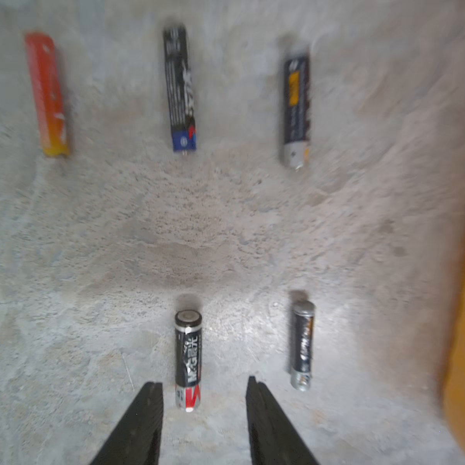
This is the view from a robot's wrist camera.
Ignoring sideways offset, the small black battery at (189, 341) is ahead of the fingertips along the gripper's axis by 1 inch.
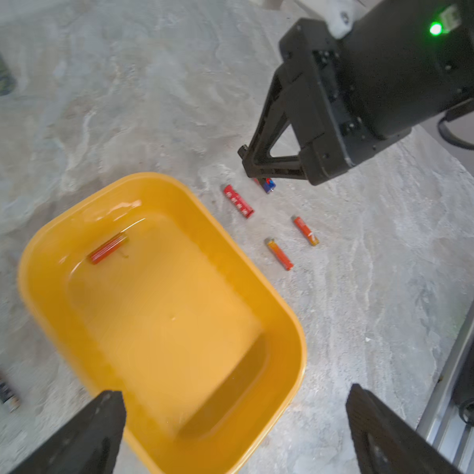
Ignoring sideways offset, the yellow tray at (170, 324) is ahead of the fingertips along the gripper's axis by 6 inches.
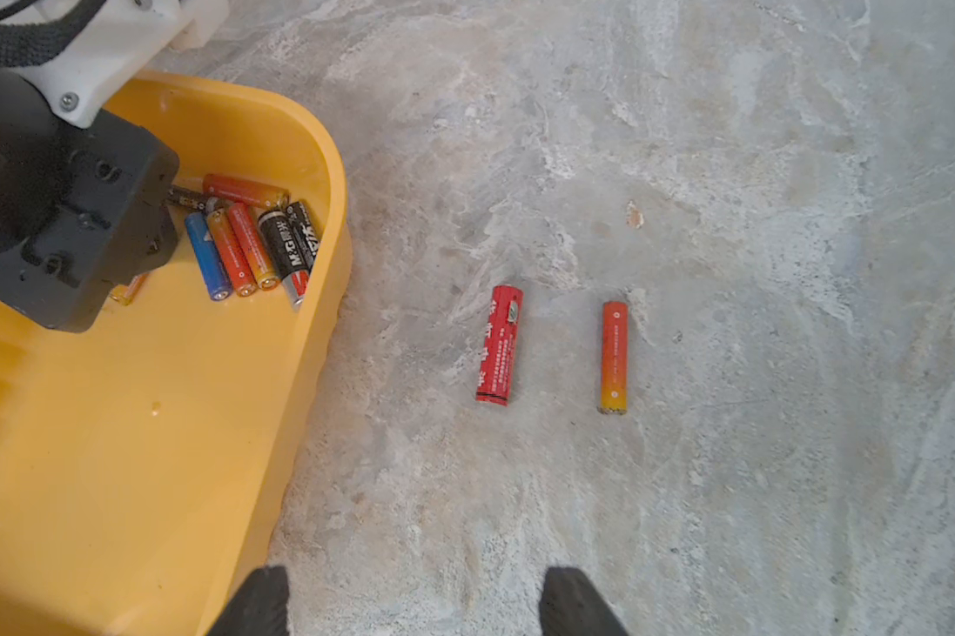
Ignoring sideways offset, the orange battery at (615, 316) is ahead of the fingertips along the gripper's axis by 6 inches.
